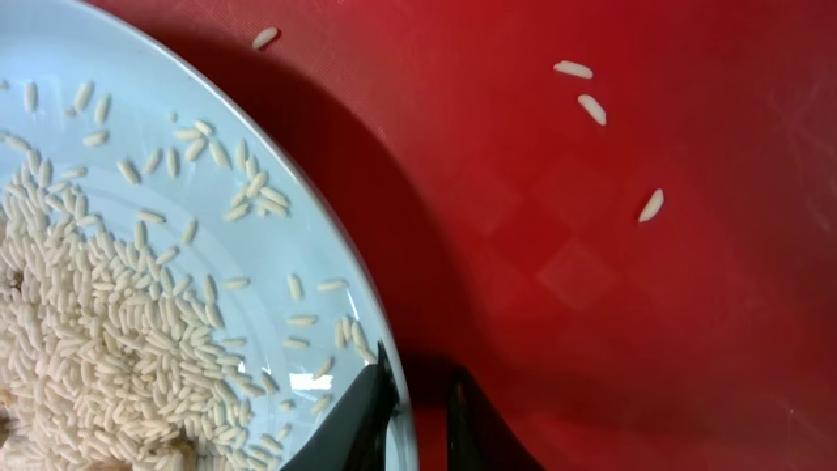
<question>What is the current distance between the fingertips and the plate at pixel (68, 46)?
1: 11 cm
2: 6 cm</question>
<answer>1</answer>
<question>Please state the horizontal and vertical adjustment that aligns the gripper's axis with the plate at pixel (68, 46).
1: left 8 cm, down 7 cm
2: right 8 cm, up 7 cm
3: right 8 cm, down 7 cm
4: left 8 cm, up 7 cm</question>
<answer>4</answer>
